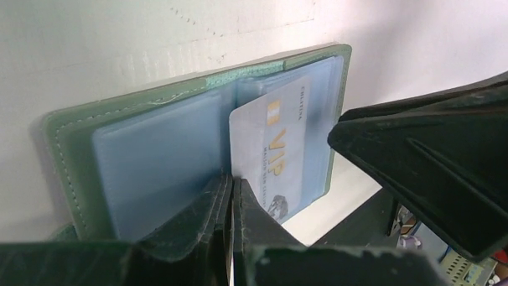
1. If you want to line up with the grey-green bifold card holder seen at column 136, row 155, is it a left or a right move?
Left
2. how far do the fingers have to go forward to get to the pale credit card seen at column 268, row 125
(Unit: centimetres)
Approximately 2.0 cm
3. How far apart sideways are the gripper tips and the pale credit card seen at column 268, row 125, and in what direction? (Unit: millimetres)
16 mm to the right
